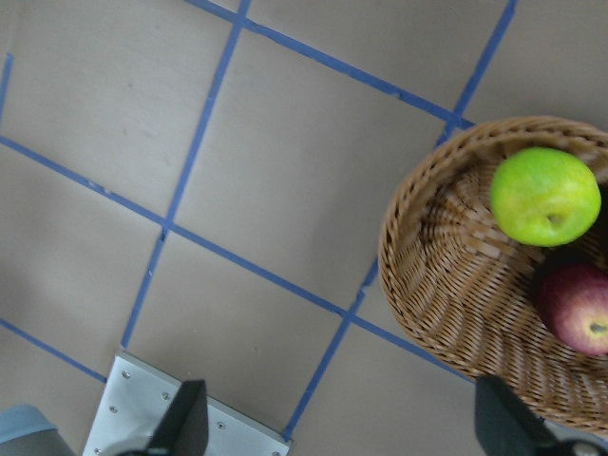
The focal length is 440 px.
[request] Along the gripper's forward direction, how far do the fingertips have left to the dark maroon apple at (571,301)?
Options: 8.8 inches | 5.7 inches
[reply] 8.8 inches
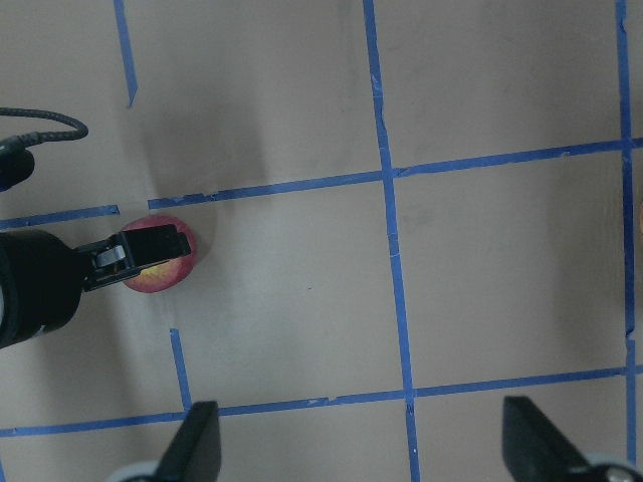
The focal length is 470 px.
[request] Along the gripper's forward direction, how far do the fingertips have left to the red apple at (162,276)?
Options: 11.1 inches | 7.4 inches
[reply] 11.1 inches
